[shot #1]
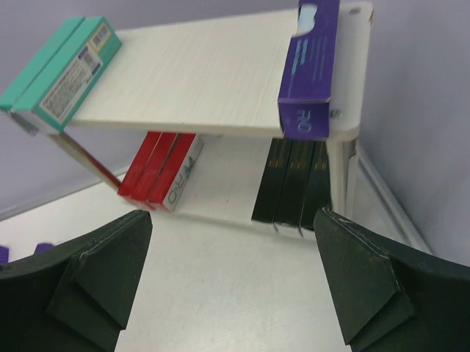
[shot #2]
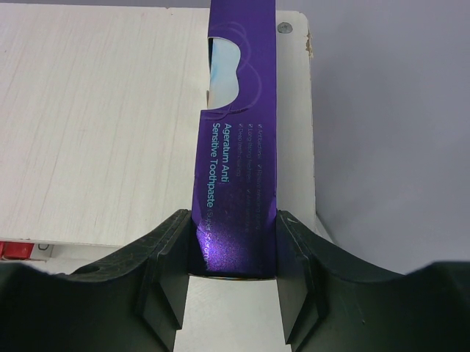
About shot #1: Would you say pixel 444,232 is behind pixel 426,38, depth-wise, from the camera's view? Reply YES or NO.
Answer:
YES
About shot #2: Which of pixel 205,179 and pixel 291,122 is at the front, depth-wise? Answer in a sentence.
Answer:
I'd say pixel 205,179.
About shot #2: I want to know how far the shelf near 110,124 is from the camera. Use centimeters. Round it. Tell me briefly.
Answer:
Around 20cm.
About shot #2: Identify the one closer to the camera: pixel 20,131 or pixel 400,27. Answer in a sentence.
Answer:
Pixel 20,131 is closer to the camera.
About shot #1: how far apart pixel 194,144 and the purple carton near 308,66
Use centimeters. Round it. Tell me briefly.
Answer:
~43cm
